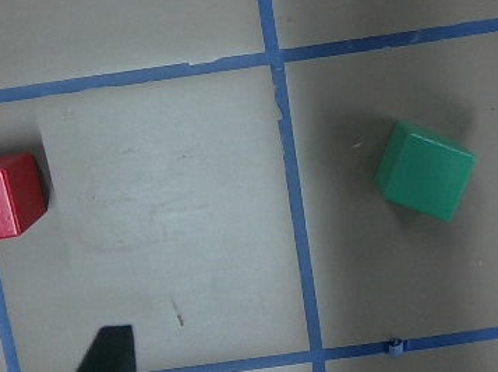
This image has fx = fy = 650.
> How far is it, along the gripper's heading, from the fingertips to the green cube? Give it in mm. Answer in JSON.
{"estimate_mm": 270}
> What lateral correction lines the TCP up with the green cube? Give it in mm. Answer in JSON. Count right as positive.
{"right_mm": 83}
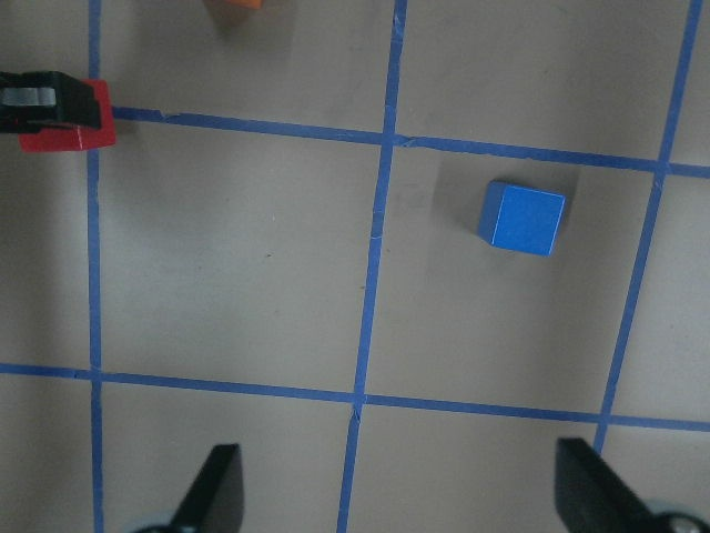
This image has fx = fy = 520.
> How far is it, along the gripper's heading, from the fingertips to the red block located at x=74, y=139? Give it in mm. Answer in JSON.
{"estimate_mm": 205}
> What lateral correction lines the TCP up with the red block located at x=74, y=139? Give it in mm. Answer in JSON. Count right as positive.
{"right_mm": -205}
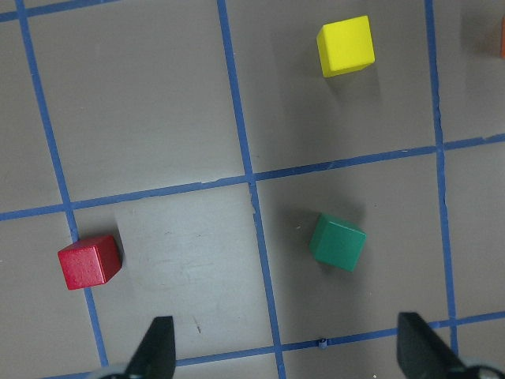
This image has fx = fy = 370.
> How far is it, along the gripper's heading, from the fingertips to the green cube located at x=337, y=242? Give it in mm. Answer in JSON.
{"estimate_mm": 262}
> What lateral correction lines the TCP up with the yellow cube located at x=344, y=41? Give it in mm. Answer in JSON. Count right as positive.
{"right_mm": 82}
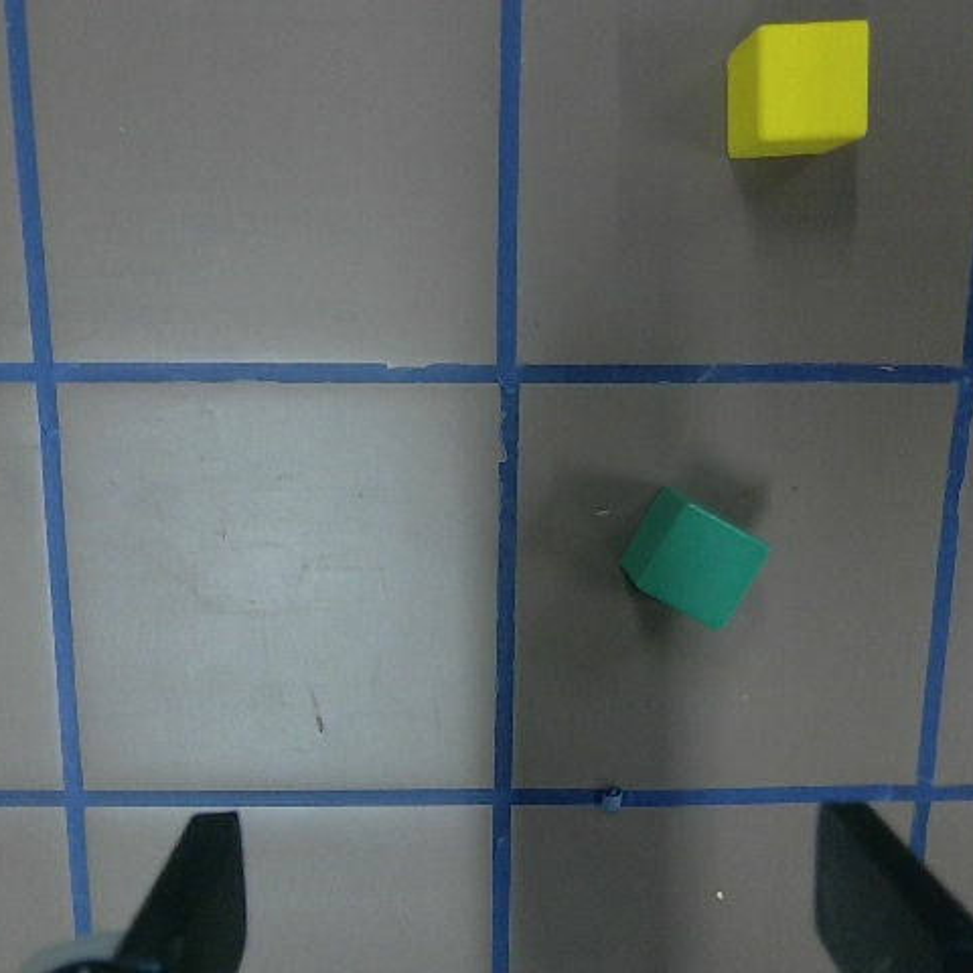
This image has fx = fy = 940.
> How far is it, along the gripper's heading, from the fingertips to the green cube located at x=690, y=558? Give it in mm. Answer in JSON.
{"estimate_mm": 294}
> What lateral correction lines the TCP up with the yellow cube located at x=797, y=76? Give it in mm. Answer in JSON. Use signs: + is right.
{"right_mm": 140}
